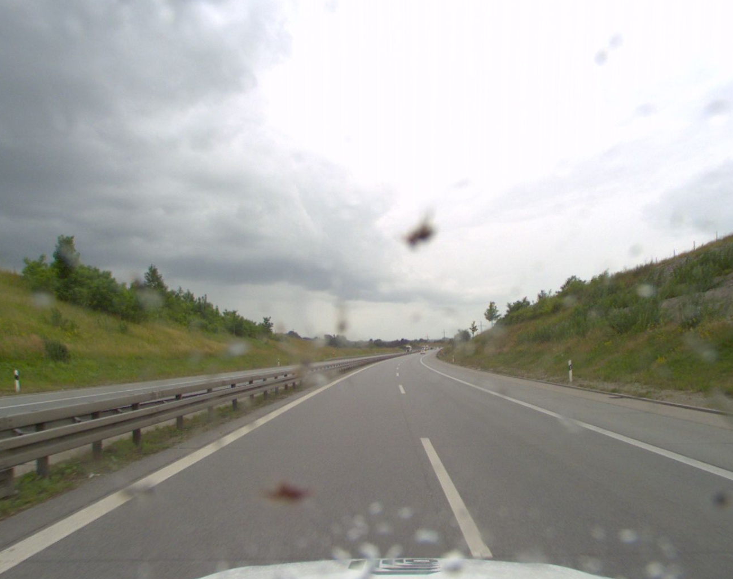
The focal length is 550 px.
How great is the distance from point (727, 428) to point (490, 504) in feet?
25.8

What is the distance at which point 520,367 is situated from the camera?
4073 centimetres

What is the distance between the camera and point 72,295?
60.6 metres

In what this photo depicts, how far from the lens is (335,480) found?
21.3 ft

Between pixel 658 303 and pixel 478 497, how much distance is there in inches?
1256

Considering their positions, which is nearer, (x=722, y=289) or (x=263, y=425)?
(x=263, y=425)

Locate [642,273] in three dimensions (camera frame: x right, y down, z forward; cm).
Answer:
(3072, -158, 6014)

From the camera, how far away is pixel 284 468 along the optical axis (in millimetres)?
7234

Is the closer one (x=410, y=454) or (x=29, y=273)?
(x=410, y=454)

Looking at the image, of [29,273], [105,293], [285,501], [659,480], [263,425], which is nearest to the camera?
[285,501]

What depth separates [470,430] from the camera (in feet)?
34.6

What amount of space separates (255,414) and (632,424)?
29.8 feet

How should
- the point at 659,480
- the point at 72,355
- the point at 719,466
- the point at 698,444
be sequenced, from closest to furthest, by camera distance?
1. the point at 659,480
2. the point at 719,466
3. the point at 698,444
4. the point at 72,355

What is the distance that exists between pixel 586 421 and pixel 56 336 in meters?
41.9

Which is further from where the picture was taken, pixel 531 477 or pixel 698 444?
pixel 698 444

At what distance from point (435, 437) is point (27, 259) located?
66.5 meters

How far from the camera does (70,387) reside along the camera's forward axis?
31181 millimetres

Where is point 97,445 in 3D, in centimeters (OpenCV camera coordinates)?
(-409, 237, 829)

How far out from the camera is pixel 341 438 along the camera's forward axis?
9.72 metres

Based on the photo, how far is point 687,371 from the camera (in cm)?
1898

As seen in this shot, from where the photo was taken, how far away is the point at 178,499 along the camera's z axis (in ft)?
18.6

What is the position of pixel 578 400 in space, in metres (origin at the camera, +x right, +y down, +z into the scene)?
(6.91, 3.56, 17.22)

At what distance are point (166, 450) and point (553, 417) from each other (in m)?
8.69
